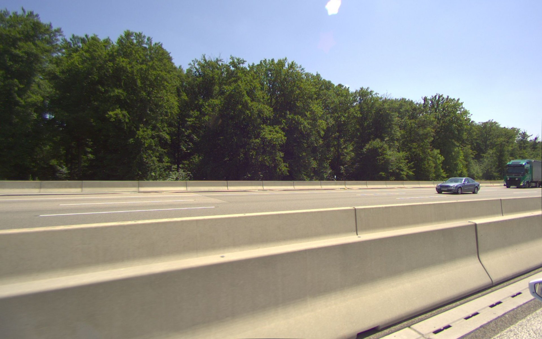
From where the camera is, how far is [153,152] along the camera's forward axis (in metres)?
44.1

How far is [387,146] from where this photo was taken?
6921cm

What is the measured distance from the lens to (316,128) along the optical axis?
52.5 m

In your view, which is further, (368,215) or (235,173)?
(235,173)

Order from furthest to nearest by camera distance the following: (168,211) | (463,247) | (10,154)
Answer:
(10,154), (168,211), (463,247)

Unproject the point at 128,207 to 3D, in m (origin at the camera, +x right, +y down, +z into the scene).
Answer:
(-5.90, 1.41, 11.36)

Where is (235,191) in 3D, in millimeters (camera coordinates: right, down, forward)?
(-2999, 1573, 22264)

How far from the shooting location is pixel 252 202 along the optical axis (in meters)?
14.3

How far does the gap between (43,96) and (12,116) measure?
423 cm

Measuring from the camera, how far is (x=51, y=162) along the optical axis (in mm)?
73387

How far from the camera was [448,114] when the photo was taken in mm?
79492

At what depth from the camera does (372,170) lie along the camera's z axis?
6335 centimetres

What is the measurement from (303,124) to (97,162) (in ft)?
107

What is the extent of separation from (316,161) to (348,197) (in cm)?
4272

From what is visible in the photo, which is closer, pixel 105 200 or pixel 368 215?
pixel 368 215

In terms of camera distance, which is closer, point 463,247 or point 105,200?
point 463,247

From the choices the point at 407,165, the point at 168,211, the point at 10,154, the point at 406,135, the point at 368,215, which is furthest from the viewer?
the point at 406,135

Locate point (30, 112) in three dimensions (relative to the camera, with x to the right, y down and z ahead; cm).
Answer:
(-3095, -725, 3546)

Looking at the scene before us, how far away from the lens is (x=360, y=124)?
7094 centimetres

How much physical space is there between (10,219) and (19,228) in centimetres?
166

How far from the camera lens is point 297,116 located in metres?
47.5

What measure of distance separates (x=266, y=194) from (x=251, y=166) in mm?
23801

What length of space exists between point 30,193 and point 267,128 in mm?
32840
